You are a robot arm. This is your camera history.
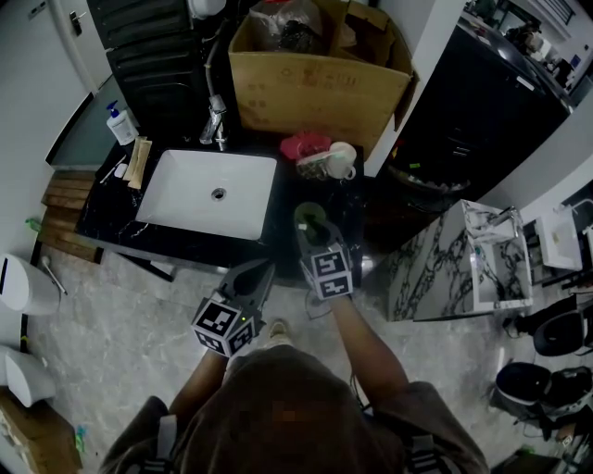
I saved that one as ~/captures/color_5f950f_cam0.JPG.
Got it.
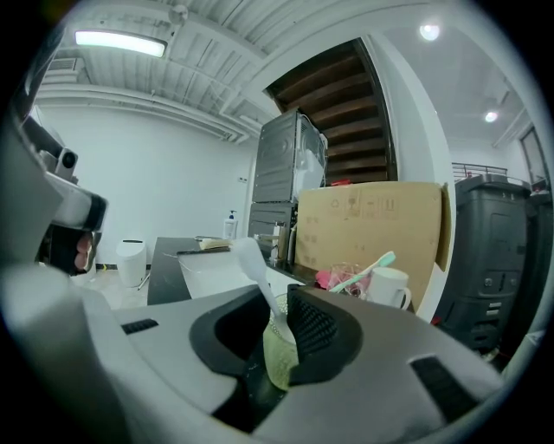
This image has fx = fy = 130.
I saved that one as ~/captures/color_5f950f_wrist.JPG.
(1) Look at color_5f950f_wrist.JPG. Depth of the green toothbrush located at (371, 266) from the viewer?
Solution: 22 centimetres
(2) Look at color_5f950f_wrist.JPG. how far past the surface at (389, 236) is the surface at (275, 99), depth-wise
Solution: 107 centimetres
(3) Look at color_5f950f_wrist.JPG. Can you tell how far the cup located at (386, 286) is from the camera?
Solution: 19 centimetres
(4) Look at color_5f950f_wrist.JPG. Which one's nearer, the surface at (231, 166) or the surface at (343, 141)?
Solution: the surface at (343, 141)
